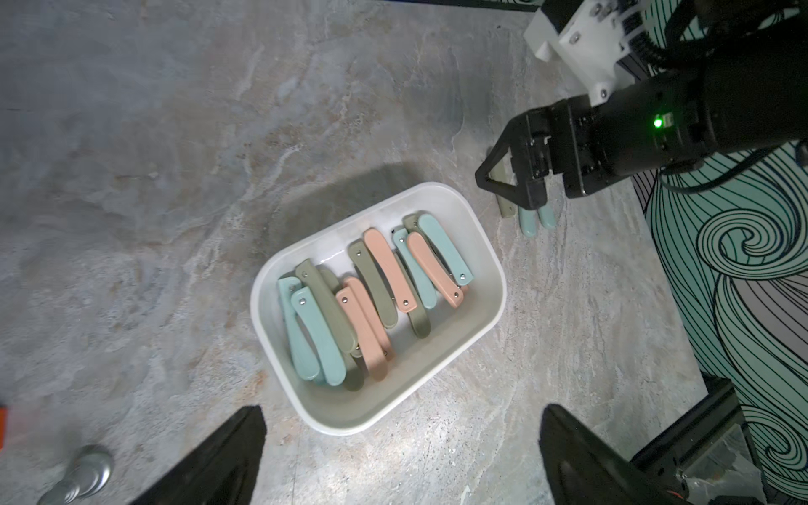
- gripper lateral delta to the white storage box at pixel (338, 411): left by 0.06 meters
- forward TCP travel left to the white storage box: 0.11 meters
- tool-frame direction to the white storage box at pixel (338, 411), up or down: down
